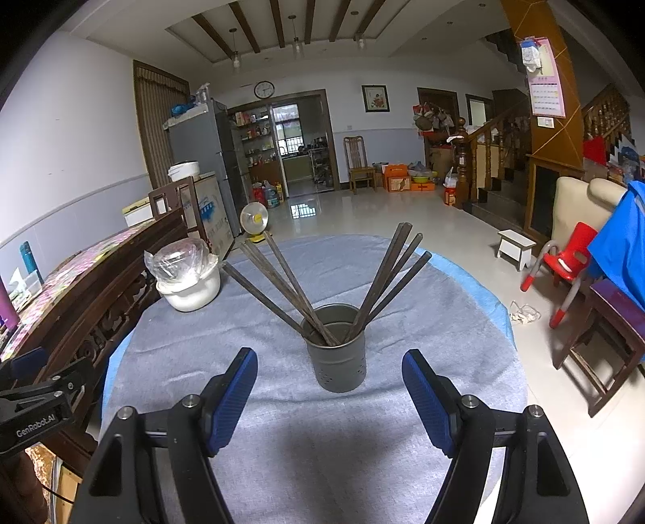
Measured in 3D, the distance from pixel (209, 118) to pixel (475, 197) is 342.7 cm.
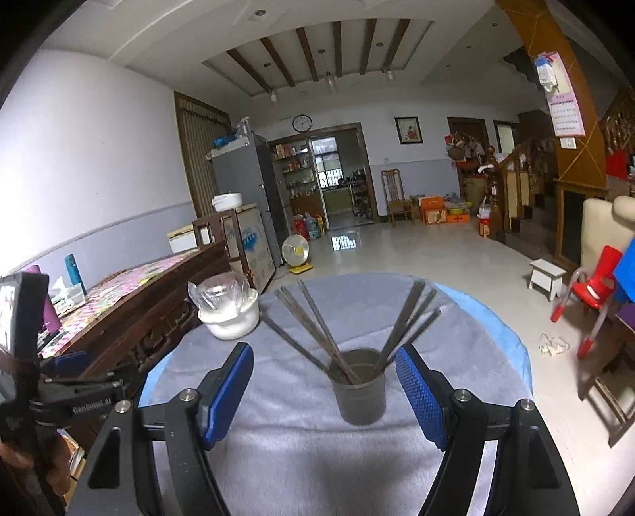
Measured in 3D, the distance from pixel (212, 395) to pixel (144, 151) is 250.4 cm.
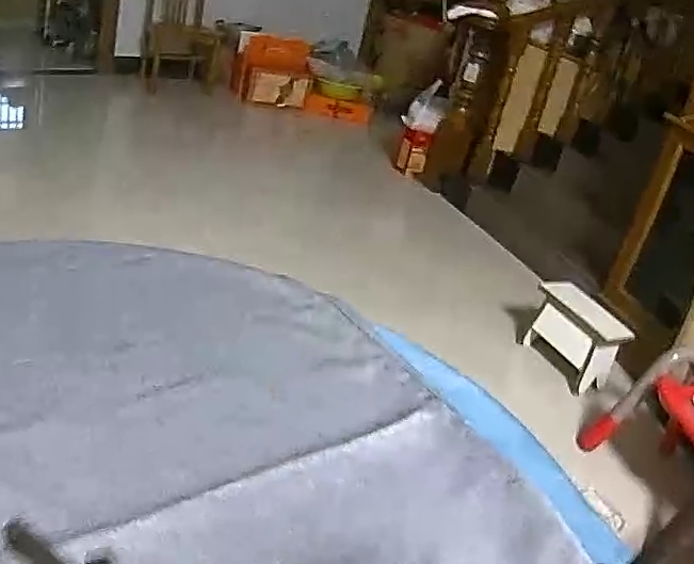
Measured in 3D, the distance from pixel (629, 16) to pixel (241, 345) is 353.4 cm.
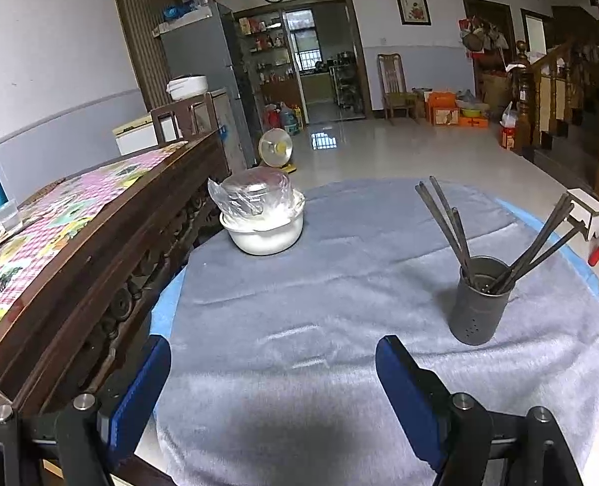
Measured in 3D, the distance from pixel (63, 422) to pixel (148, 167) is 77.1 cm.
